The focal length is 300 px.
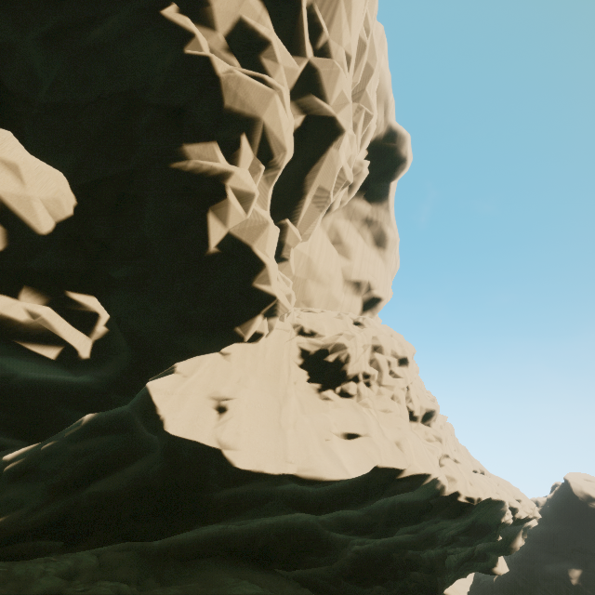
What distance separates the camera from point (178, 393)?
26.3 feet

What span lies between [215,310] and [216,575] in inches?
429

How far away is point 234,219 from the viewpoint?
11227 millimetres

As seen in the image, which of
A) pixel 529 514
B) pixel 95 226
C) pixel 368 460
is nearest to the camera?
pixel 368 460

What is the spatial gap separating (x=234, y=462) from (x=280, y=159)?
38.8ft

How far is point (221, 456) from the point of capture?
6.41 meters

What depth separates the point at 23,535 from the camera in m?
5.95

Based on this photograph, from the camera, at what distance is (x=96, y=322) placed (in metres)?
9.25

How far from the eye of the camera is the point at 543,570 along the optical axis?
4409 cm

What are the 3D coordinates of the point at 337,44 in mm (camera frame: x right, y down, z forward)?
(1982, -12414, 14578)

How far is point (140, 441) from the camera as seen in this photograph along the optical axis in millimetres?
7828

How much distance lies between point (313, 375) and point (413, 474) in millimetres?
5484

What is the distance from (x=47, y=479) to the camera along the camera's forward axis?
6.70m

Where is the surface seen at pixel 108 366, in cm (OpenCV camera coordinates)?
(-680, 249, 1070)

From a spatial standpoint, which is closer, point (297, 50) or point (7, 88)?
point (7, 88)

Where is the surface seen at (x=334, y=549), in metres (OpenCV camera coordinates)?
(1.73, 11.86, 13.98)

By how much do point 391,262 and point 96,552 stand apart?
29.3 metres

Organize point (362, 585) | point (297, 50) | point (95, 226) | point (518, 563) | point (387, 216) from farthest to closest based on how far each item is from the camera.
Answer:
point (518, 563)
point (387, 216)
point (362, 585)
point (297, 50)
point (95, 226)

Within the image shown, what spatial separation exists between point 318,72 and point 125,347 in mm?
14448

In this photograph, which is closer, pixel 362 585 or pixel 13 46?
pixel 13 46

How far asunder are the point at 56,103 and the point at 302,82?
9783 millimetres

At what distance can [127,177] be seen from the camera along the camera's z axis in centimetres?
1005

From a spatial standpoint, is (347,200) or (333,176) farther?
(347,200)
